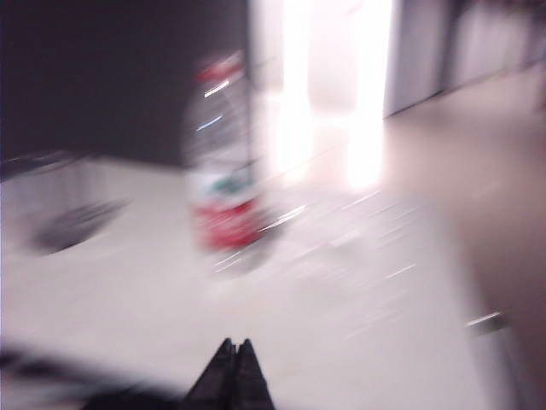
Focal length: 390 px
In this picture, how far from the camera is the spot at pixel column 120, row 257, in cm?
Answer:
46.4 cm.
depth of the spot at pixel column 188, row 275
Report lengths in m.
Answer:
0.432 m.
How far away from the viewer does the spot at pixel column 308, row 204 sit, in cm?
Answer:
61.9 cm.
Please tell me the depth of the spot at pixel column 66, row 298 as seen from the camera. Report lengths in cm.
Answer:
39.1 cm.
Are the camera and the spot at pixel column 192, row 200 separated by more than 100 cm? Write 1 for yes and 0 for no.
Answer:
0
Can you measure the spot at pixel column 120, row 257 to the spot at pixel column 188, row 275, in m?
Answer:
0.095 m.
